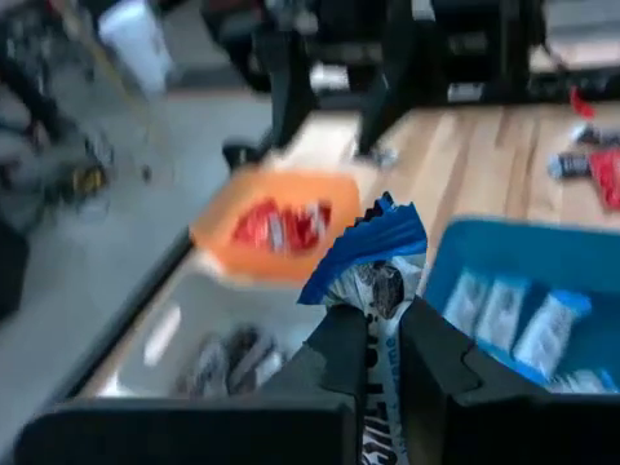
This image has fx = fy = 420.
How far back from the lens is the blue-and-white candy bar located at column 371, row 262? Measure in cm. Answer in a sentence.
The range from the camera to the blue-and-white candy bar located at column 371, row 262 is 9.3 cm.

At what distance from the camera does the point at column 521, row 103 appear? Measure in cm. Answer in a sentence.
The range from the camera to the point at column 521, row 103 is 58.9 cm.

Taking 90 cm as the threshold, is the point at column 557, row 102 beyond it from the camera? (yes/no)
no

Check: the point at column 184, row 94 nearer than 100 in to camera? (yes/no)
no

